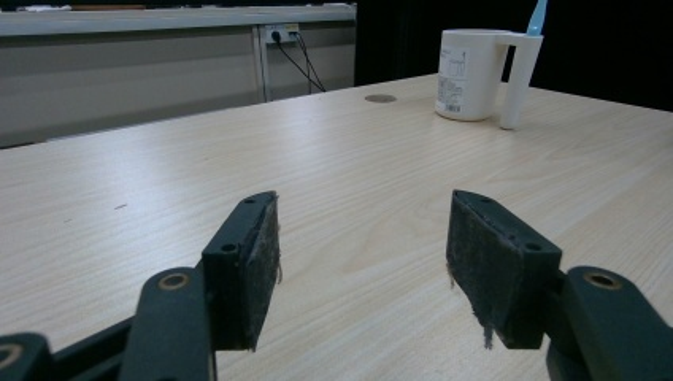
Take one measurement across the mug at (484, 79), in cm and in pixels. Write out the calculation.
Physical size ≈ 9.8 cm
Edge pixels: (478, 120), (493, 31)
Size in pixels = √((493 − 478)² + (120 − 31)²) = 90 px
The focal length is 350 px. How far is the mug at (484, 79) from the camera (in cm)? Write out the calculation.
Depth = focal length × physical size ÷ size in pixels = 350 × 9.8 ÷ 90 = 38.1 cm
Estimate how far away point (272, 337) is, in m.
0.153
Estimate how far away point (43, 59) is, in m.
1.159
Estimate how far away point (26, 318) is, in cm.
16.1
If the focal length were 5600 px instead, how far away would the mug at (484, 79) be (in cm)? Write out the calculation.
Depth = focal length × physical size ÷ size in pixels = 5600 × 9.8 ÷ 90 = 609.8 cm
